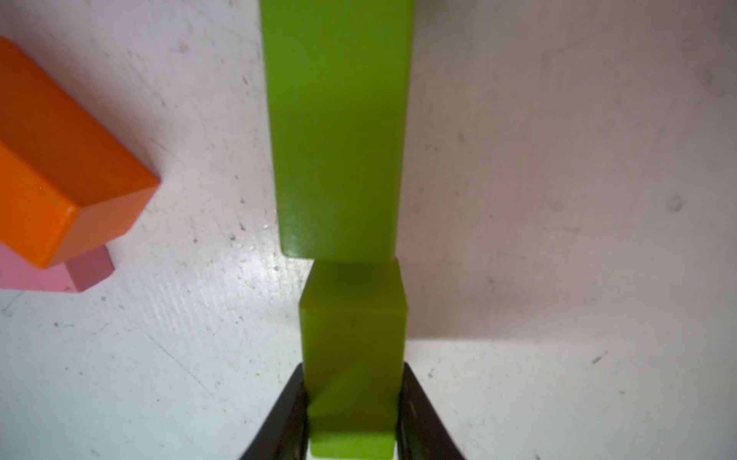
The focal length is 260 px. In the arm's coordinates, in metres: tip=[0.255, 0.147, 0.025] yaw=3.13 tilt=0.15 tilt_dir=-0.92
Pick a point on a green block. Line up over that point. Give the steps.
Green block: pixel (344, 382)
Where the gripper would land: (357, 376)
Offset right in the picture ≈ -0.003 m
Offset up in the picture ≈ 0.013 m, after correcting for the viewing angle (in raw pixels, the point is below the landing spot)
Picture right, in the arm's axes = (cos(yaw), sin(yaw)) = (cos(3.13), sin(3.13)) = (-1.000, 0.012)
Picture up, in the arm's axes = (-sin(yaw), cos(yaw)) = (-0.012, -1.000)
Move = offset right × picture right + offset up × picture up = -0.003 × (-1.000, 0.012) + 0.013 × (-0.012, -1.000) = (0.003, -0.013) m
Target = tip + move = (0.255, 0.147) + (0.003, -0.013) = (0.258, 0.134) m
Length of the move = √(0.003² + (-0.013)²) = 0.013 m
Already lined up (within 0.02 m)? 0.013 < 0.02, so yes
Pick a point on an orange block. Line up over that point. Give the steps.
Orange block: pixel (78, 189)
Where the gripper would land: (357, 376)
Offset right in the picture ≈ -0.077 m
Offset up in the picture ≈ 0.065 m
Picture right, in the arm's axes = (cos(yaw), sin(yaw)) = (cos(3.13), sin(3.13)) = (-1.000, 0.012)
Picture up, in the arm's axes = (-sin(yaw), cos(yaw)) = (-0.012, -1.000)
Move = offset right × picture right + offset up × picture up = -0.077 × (-1.000, 0.012) + 0.065 × (-0.012, -1.000) = (0.076, -0.066) m
Target = tip + move = (0.255, 0.147) + (0.076, -0.066) = (0.331, 0.081) m
Length of the move = √(0.076² + (-0.066)²) = 0.101 m
Already lined up (within 0.02 m)? 0.101 ≥ 0.02, so no
